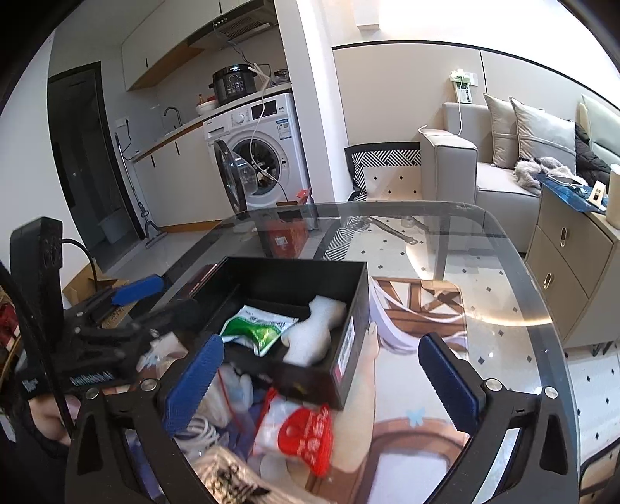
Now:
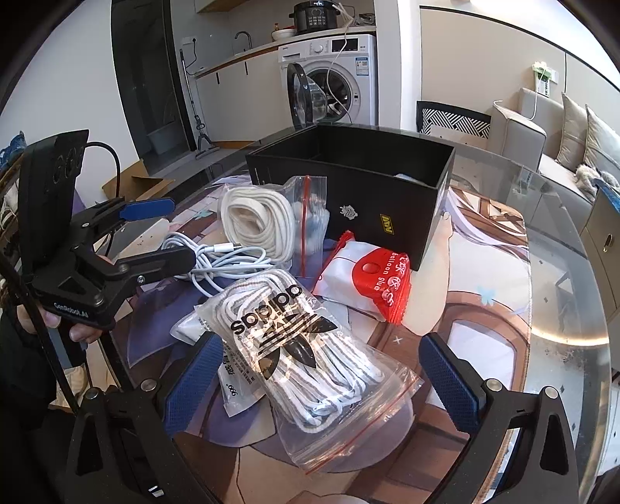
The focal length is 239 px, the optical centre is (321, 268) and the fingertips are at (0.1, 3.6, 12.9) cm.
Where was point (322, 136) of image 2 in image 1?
[233, 273]
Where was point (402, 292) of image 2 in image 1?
[324, 446]
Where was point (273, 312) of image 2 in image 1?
[223, 485]
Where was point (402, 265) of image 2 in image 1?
[319, 425]
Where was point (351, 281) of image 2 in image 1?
[277, 448]
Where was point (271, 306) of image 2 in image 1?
[220, 481]
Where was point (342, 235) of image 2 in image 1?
[267, 392]
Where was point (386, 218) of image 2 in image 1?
[296, 387]
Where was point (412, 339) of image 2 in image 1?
[344, 475]
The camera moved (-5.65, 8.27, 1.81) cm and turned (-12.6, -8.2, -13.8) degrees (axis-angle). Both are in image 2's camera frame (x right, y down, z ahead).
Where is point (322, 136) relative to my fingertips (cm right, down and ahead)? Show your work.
Same point in image 1: (233, 273)
Lens distortion: too large to triangulate
Depth by eye ≈ 26.5 cm
Right of the camera ≈ 0.1 cm
Down from the camera ≈ -16.6 cm
From the fingertips = (right, down, depth) − fingertips = (0.1, -16.6, 26.5) − (0.1, 3.6, 12.9) = (0.0, -20.2, 13.6) cm
Between the fingers? no
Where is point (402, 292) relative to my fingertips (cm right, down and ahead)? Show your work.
Same point in image 1: (324, 446)
Lens distortion: too large to triangulate
Depth by eye ≈ 14.6 cm
Right of the camera ≈ 5.2 cm
Down from the camera ≈ 1.5 cm
From the fingertips = (right, down, depth) − fingertips = (5.2, 1.5, 14.6) − (0.1, 3.6, 12.9) = (5.1, -2.1, 1.7) cm
Between the fingers? no
